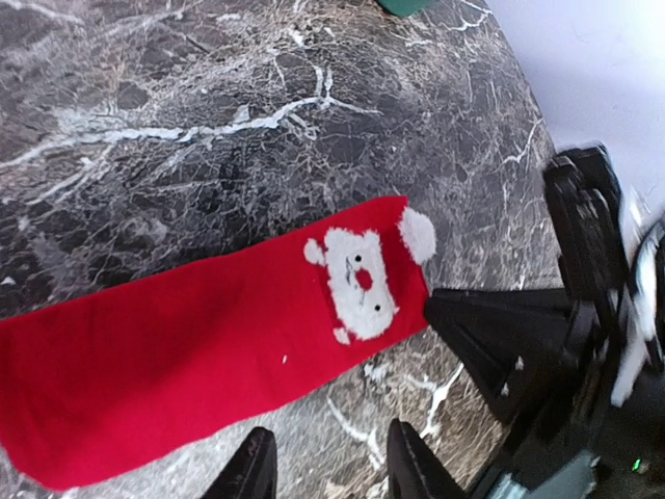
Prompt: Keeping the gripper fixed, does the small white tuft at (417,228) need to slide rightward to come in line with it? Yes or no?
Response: no

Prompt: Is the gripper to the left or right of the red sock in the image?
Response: right

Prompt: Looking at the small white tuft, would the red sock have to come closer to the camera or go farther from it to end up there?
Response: farther

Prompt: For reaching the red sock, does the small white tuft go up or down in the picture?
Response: down

